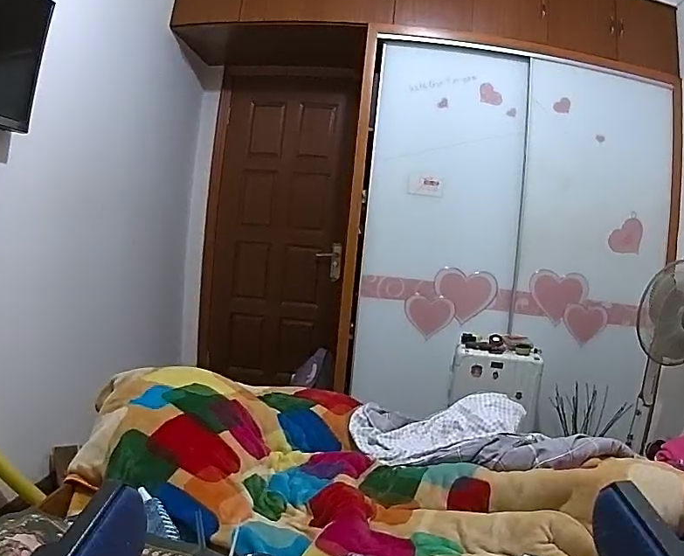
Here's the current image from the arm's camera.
What's the range from the camera to the fan at column 680, row 313?
[A] 174 centimetres
[B] 51 centimetres
[C] 94 centimetres
[D] 322 centimetres
A
What's the range from the camera to the spot at pixel column 109, row 92?
[A] 438 centimetres
[B] 649 centimetres
[C] 296 centimetres
[D] 200 centimetres
D
What's the range from the camera to the colourful patchwork quilt at column 335, row 479?
[A] 56 centimetres
[B] 100 centimetres
[C] 311 centimetres
[D] 176 centimetres
B
